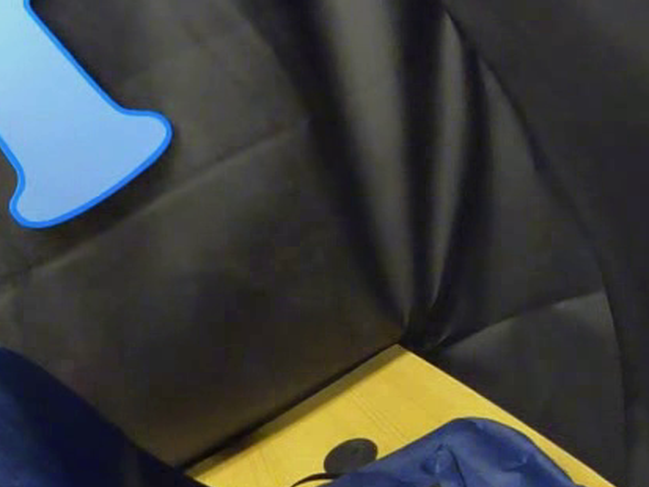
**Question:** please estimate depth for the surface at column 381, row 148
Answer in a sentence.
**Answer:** From the lens, the surface at column 381, row 148 is about 0.502 m away.

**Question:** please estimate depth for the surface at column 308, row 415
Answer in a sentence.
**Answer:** From the lens, the surface at column 308, row 415 is about 0.513 m away.

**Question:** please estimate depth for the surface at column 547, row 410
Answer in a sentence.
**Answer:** From the lens, the surface at column 547, row 410 is about 0.492 m away.

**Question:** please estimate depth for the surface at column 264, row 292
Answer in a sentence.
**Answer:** From the lens, the surface at column 264, row 292 is about 0.469 m away.

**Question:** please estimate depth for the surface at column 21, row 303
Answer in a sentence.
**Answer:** From the lens, the surface at column 21, row 303 is about 0.359 m away.

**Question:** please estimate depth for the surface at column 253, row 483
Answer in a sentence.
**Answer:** From the lens, the surface at column 253, row 483 is about 0.432 m away.

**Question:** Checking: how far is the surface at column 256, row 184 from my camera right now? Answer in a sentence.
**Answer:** In this image, the depth of the surface at column 256, row 184 is roughly 0.449 m.

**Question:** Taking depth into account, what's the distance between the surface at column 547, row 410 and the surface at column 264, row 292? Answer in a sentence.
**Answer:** The Euclidean distance from the surface at column 547, row 410 to the surface at column 264, row 292 measures 0.340 m.

